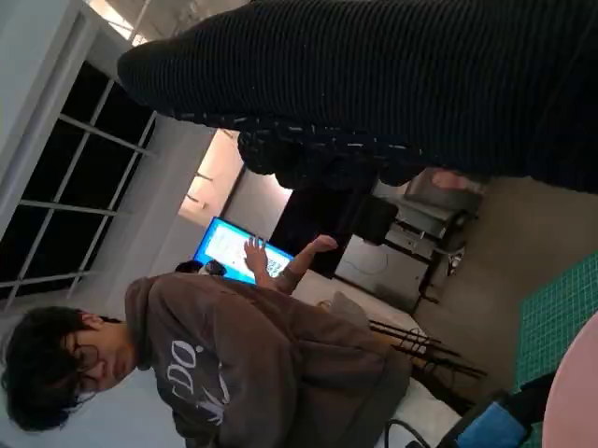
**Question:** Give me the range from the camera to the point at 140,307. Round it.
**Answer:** I'd estimate 77 cm.

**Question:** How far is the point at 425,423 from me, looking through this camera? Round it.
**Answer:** That's 68 cm.

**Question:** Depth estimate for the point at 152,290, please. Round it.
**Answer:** I'd say 78 cm.

